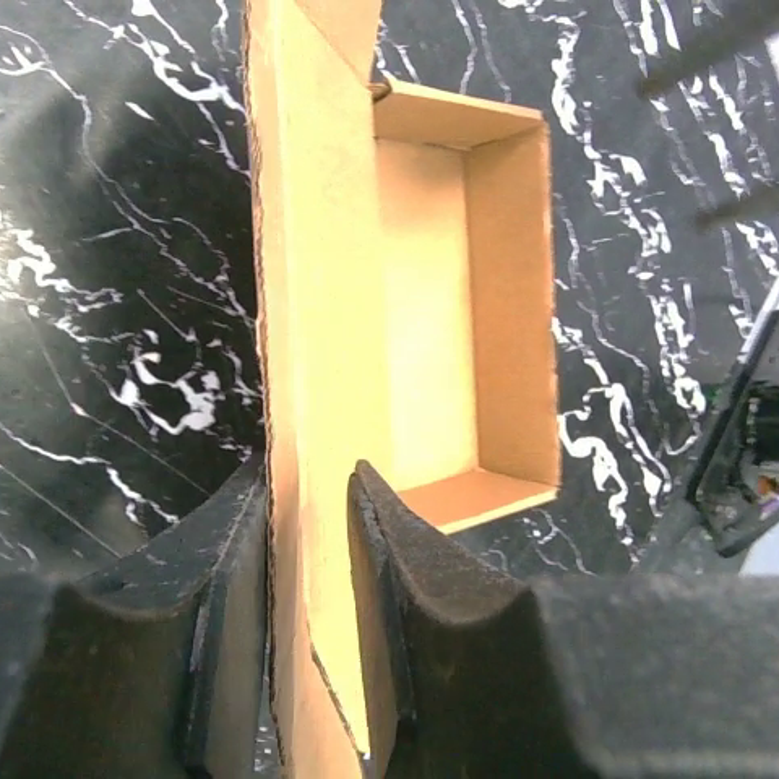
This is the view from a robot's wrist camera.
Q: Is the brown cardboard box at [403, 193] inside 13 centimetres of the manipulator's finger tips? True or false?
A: false
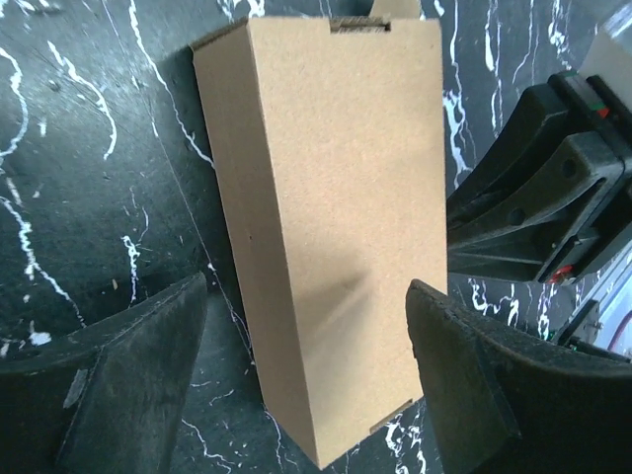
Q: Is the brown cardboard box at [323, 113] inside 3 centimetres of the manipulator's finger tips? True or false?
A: false
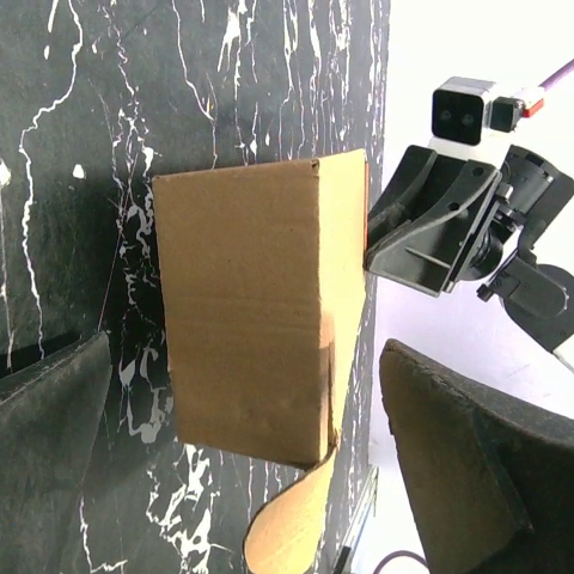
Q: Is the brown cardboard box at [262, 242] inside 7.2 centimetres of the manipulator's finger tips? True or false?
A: true
